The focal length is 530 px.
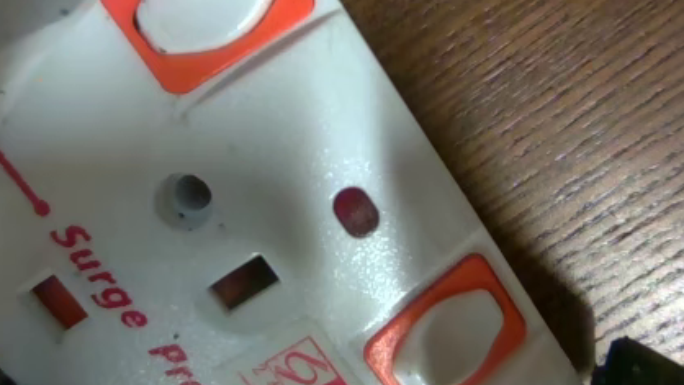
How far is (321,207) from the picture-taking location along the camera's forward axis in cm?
6.8

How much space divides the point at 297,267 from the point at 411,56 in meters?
0.04

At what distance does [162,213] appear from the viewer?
67 millimetres

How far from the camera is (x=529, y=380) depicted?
0.08 m

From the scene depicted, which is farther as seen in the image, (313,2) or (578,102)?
(578,102)

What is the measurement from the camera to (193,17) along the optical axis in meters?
0.06

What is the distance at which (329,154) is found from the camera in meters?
0.07

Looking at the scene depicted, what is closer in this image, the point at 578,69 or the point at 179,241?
the point at 179,241

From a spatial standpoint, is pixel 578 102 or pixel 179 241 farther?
pixel 578 102

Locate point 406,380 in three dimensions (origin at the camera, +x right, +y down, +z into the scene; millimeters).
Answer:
(9, 26, 73)

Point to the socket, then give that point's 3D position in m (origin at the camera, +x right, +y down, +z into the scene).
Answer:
[243,200], at (-0.012, 0.001, 0.067)

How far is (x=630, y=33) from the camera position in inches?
3.39

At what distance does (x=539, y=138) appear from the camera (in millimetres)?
90

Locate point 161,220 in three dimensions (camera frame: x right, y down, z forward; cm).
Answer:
(-2.2, 0.3, 6.7)

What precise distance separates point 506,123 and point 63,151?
0.220 feet

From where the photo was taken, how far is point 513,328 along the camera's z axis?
0.08 m

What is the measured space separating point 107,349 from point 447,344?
4.5cm
